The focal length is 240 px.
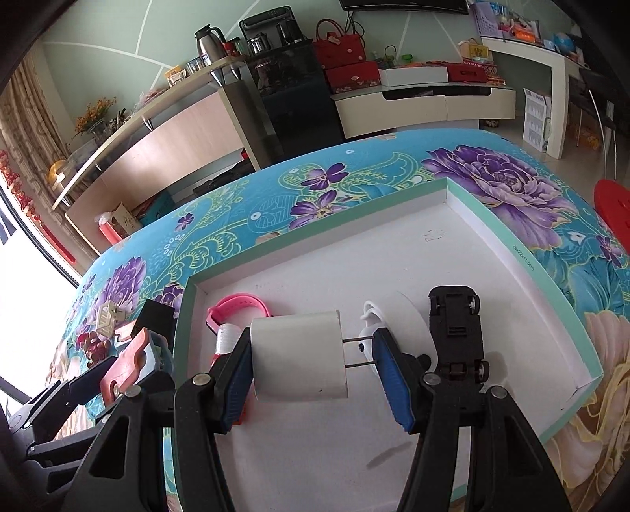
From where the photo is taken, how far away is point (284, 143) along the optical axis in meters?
1.133

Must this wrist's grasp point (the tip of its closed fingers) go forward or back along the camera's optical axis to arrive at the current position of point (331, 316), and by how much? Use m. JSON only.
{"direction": "back", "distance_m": 0.026}

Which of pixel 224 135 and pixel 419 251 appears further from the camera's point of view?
pixel 224 135

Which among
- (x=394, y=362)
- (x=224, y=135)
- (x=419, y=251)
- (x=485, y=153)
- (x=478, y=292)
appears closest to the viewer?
(x=394, y=362)

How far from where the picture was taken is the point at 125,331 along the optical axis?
0.230 meters

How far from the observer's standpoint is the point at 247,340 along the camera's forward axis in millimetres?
104

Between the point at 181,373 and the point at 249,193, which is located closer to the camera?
the point at 181,373

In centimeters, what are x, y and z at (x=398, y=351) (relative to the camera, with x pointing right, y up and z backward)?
(3.6, -3.4, -9.4)

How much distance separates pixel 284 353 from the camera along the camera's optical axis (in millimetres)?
100

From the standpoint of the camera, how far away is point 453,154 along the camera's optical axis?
0.889 feet

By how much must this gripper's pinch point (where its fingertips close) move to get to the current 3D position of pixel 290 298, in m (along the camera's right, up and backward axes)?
(-0.022, 0.013, -0.080)

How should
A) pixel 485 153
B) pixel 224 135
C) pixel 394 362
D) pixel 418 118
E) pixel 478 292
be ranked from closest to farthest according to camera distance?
1. pixel 394 362
2. pixel 478 292
3. pixel 485 153
4. pixel 418 118
5. pixel 224 135

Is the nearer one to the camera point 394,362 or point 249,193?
point 394,362

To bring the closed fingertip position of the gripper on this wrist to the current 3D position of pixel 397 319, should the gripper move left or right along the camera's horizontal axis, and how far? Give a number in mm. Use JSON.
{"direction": "right", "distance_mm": 39}

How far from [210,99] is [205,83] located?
136 millimetres

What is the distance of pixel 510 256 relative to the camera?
0.489 feet

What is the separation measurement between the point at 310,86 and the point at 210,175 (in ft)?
3.159

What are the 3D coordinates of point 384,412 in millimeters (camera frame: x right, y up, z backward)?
(44, -89, -128)

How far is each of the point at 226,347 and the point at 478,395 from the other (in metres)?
0.154

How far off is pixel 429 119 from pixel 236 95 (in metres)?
1.036

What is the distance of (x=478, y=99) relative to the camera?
93.3cm

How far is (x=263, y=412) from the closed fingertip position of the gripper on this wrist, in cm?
7.9

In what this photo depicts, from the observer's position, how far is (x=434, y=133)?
1.048 ft

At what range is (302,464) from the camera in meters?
0.120

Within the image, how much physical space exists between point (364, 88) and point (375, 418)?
4.832ft

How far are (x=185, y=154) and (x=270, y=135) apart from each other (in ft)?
1.821

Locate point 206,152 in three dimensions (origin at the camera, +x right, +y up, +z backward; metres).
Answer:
(-0.656, 0.724, -1.244)
